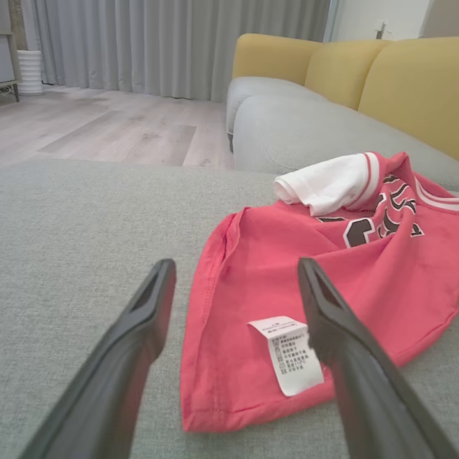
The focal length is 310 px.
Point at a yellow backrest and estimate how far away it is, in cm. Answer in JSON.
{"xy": [340, 62], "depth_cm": 184.2}
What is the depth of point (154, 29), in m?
3.118
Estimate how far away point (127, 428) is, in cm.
6.5
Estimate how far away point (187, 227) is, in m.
0.295
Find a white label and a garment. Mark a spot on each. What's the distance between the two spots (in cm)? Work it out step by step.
White label: pixel (295, 361), depth ~ 17.4 cm
Garment: pixel (408, 244), depth ~ 27.1 cm
Difference in the image plane ~ 13.5 cm
Depth difference = 27.1 - 17.4 = 9.7 cm
Straight-line distance = sqrt(difference in the image plane**2 + depth difference**2) = sqrt(13.5**2 + 9.7**2) = 16.6 cm
